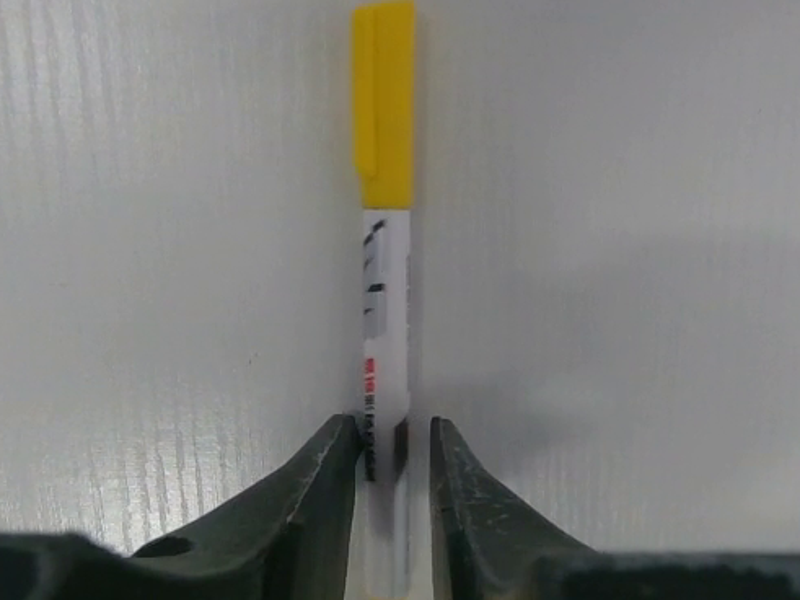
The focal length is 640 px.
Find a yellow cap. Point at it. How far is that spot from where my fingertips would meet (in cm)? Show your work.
Where the fingertips would meet: at (423, 433), depth: about 14.9 cm
Yellow cap: at (382, 26), depth: about 12.7 cm
Ahead = object depth - fingertip depth = 12.7 - 14.9 = -2.2 cm
Right of the fingertips: about -0.9 cm
Down from the fingertips: about -8.4 cm
Total distance = sqrt(ahead^2 + right^2 + down^2) = sqrt((-2.2)^2 + (-0.9)^2 + (-8.4)^2) = 8.7 cm
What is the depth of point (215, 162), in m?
0.14
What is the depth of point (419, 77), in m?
0.14
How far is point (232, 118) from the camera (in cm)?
13.3
